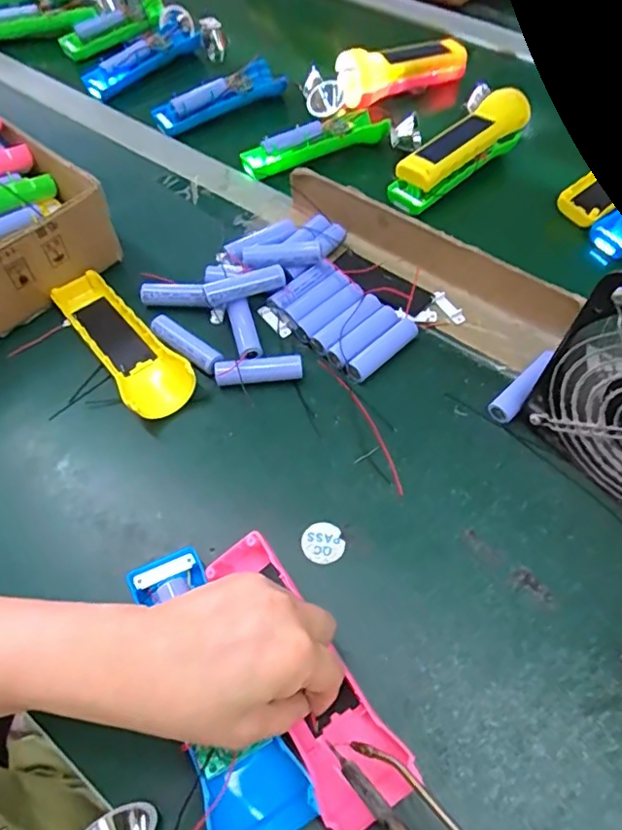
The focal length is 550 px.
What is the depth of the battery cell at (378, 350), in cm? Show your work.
Opposite edges: (351, 376), (415, 323)
True size ≈ 6.4 cm
Size in pixels = √((415 − 351)² + (376 − 323)²) = 83 px
Depth = focal length × true size / size in pixels = 550 × 6.4 / 83 = 42.4 cm
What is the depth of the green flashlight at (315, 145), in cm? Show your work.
Opposite edges: (241, 166), (389, 119)
True size ≈ 15.7 cm
Size in pixels = √((389 − 241)² + (166 − 119)²) = 155 px
Depth = focal length × true size / size in pixels = 550 × 15.7 / 155 = 55.7 cm
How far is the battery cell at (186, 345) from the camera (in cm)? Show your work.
Opposite edges: (153, 318), (214, 365)
True size ≈ 6.0 cm
Size in pixels = √((214 − 153)² + (365 − 318)²) = 77 px
Depth = focal length × true size / size in pixels = 550 × 6.0 / 77 = 42.9 cm
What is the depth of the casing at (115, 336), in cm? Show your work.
Opposite edges: (59, 287), (181, 408)
True size ≈ 13.5 cm
Size in pixels = √((181 − 59)² + (408 − 287)²) = 172 px
Depth = focal length × true size / size in pixels = 550 × 13.5 / 172 = 43.2 cm
